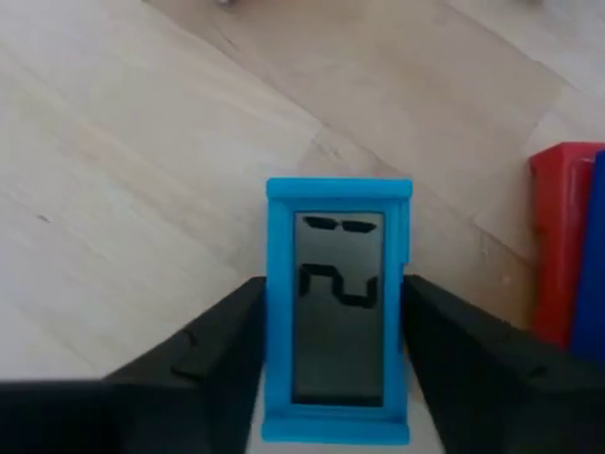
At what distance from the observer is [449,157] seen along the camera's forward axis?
0.357 feet

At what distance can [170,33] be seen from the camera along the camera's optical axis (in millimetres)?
114

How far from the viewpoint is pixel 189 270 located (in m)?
0.113

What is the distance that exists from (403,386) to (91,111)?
0.366ft

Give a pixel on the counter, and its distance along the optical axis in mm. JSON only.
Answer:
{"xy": [76, 189], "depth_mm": 115}

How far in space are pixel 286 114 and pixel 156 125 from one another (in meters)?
0.037

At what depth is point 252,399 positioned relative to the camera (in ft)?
0.287

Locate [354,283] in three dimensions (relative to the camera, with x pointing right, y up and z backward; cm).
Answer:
(1.3, -1.3, -9.9)

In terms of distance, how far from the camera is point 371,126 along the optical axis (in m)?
0.110

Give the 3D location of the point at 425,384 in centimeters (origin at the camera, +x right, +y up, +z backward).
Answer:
(2.7, -3.5, -9.1)

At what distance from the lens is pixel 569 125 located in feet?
0.351

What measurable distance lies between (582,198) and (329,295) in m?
0.063

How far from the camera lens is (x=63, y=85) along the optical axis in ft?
0.381

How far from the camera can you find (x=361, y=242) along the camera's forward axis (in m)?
0.099

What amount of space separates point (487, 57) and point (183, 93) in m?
0.083
